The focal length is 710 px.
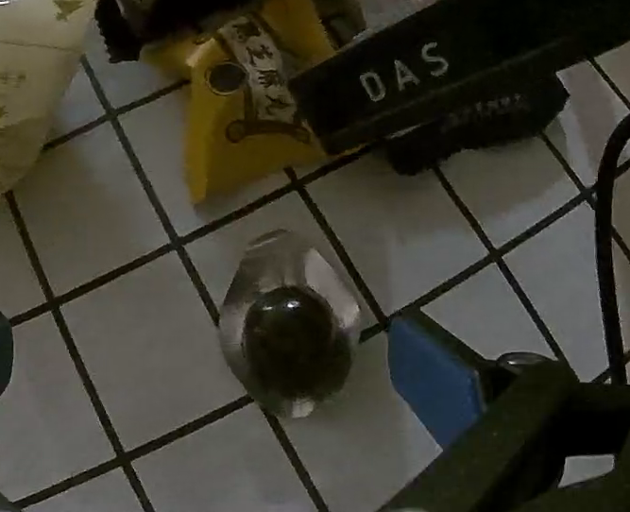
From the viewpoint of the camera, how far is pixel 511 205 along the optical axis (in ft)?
0.68

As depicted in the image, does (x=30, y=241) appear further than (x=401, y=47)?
Yes

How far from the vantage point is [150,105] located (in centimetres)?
21.0

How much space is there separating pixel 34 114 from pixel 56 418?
0.265 feet

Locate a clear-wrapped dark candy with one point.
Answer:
[290,339]

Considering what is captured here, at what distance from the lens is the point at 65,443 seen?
173 millimetres

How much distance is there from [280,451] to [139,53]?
11.8cm

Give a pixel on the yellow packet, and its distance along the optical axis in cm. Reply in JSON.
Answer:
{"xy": [246, 98], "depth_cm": 18.7}

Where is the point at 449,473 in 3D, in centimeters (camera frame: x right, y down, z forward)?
(1.5, 2.4, 7.5)

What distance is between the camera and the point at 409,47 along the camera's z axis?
0.415ft

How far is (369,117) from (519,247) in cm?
8.4

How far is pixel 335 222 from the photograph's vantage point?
0.20 meters

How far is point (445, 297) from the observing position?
196mm

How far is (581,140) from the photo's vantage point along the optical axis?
218 millimetres

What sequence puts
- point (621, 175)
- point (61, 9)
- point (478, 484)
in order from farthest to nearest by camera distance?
point (621, 175)
point (61, 9)
point (478, 484)

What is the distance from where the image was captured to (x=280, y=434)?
0.18 meters

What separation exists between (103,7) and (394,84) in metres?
0.10

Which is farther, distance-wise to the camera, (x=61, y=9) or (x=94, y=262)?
(x=94, y=262)

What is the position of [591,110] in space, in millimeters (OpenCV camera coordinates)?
(94, -45, 222)
